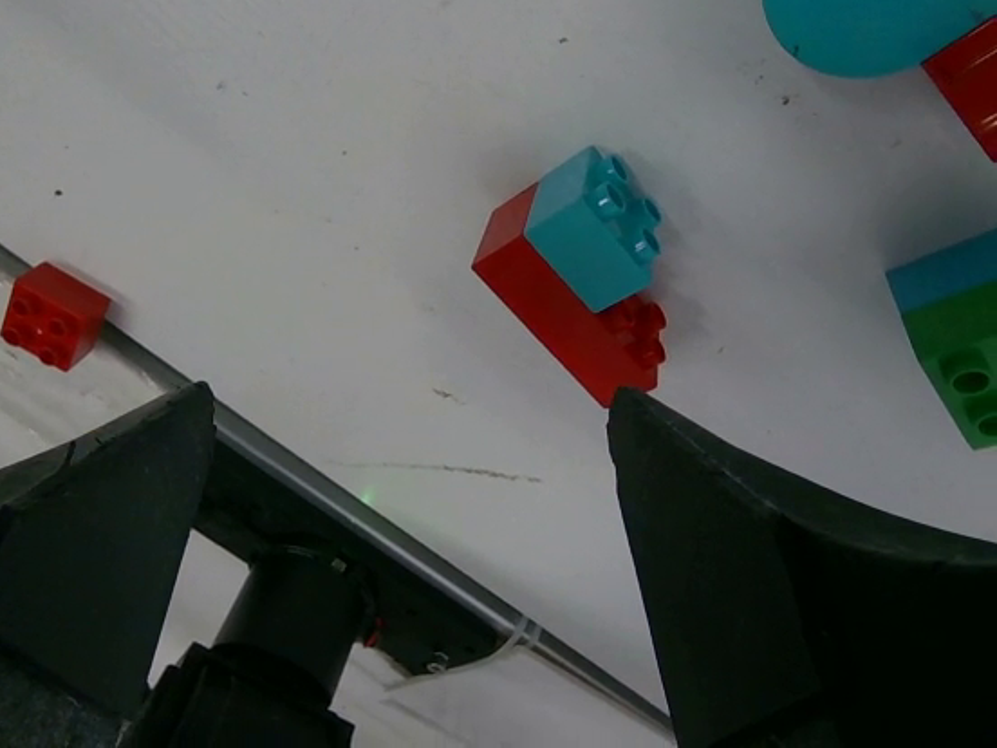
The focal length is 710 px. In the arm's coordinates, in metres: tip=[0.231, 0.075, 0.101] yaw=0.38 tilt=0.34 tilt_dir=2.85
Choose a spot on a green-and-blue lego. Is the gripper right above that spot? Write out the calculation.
Green-and-blue lego: at (958, 333)
Where the gripper would land: (487, 215)
Gap right in the picture ~ 0.121 m
Gap up in the picture ~ -0.003 m
Picture right, in the arm's axes = (cos(yaw), sin(yaw)) = (cos(0.38), sin(0.38)) = (0.929, 0.371)
Picture up, in the arm's axes = (-sin(yaw), cos(yaw)) = (-0.371, 0.929)
Move = gap right * picture right + gap up * picture up = 0.121 * (0.929, 0.371) + (-0.003) * (-0.371, 0.929) = (0.114, 0.042) m
Goal = tip + move = (0.231, 0.075) + (0.114, 0.042) = (0.345, 0.117) m
Distance to move = sqrt(0.114**2 + 0.042**2) = 0.121 m
Lined up (within 0.02 m)? 0.121 >= 0.02, so no
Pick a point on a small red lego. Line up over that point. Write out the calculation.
Small red lego: at (55, 315)
Where the gripper would land: (487, 215)
Gap right in the picture ~ -0.173 m
Gap up in the picture ~ -0.069 m
Picture right, in the arm's axes = (cos(yaw), sin(yaw)) = (cos(0.38), sin(0.38)) = (0.929, 0.371)
Picture up, in the arm's axes = (-sin(yaw), cos(yaw)) = (-0.371, 0.929)
Move = gap right * picture right + gap up * picture up = -0.173 * (0.929, 0.371) + (-0.069) * (-0.371, 0.929) = (-0.135, -0.128) m
Goal = tip + move = (0.231, 0.075) + (-0.135, -0.128) = (0.096, -0.053) m
Distance to move = sqrt((-0.135)**2 + (-0.128)**2) = 0.186 m
Already lined up (within 0.02 m)? 0.186 >= 0.02, so no
